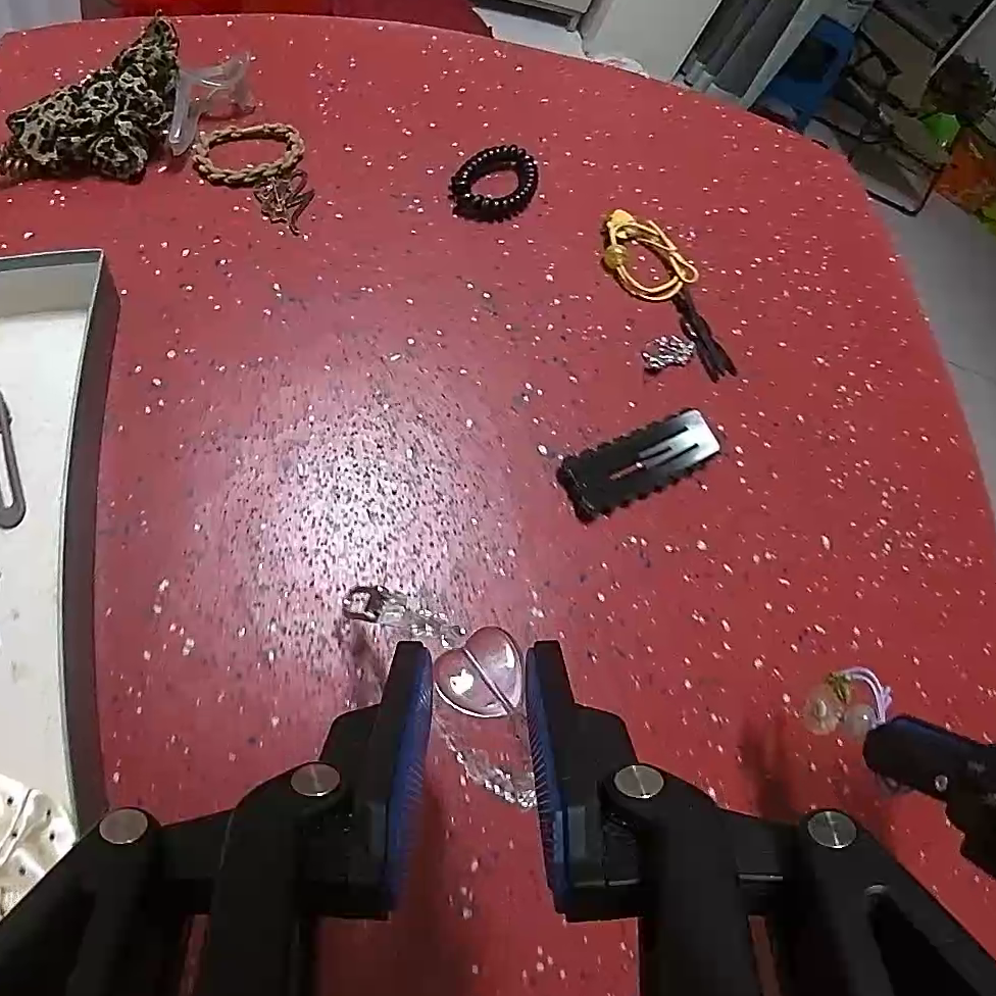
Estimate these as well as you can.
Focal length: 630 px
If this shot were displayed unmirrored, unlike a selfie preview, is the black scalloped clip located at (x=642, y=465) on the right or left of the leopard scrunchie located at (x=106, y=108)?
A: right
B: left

A

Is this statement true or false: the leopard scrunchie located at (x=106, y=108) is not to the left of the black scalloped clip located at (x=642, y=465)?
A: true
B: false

B

